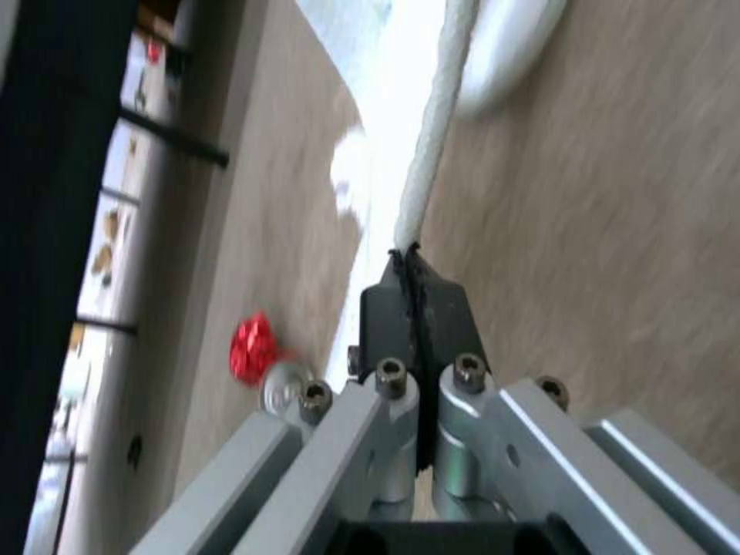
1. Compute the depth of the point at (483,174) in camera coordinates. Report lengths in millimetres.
245 millimetres
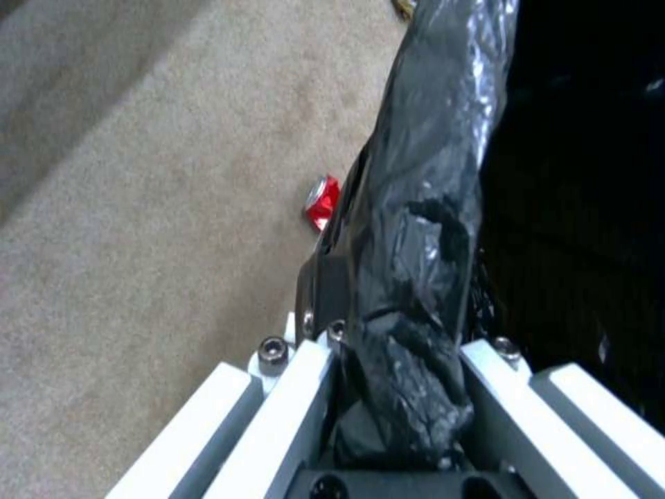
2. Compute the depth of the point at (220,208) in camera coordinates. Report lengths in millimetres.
504 millimetres
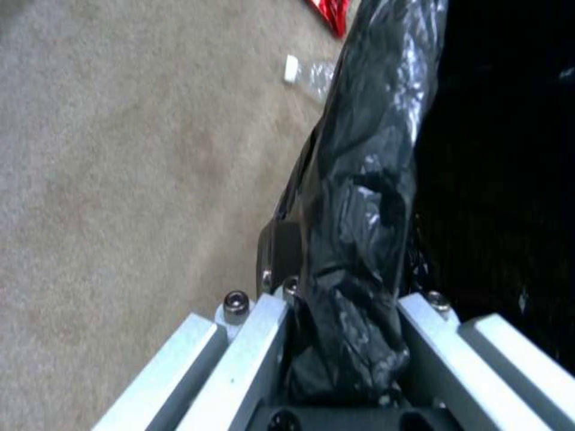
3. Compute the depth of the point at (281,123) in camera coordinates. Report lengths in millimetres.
499 millimetres
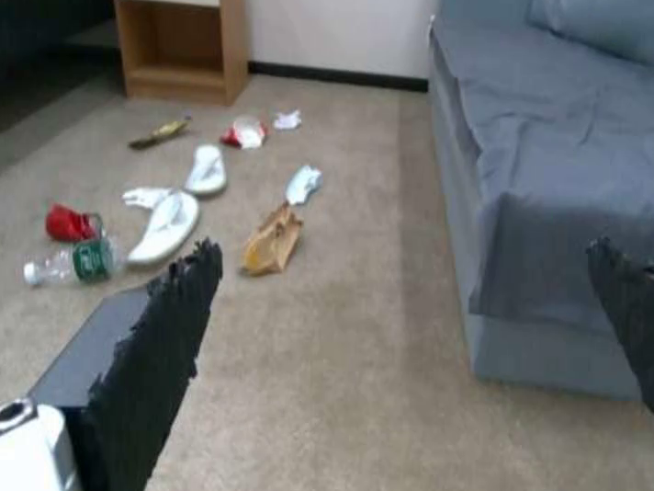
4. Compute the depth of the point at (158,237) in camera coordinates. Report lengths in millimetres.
1042 millimetres
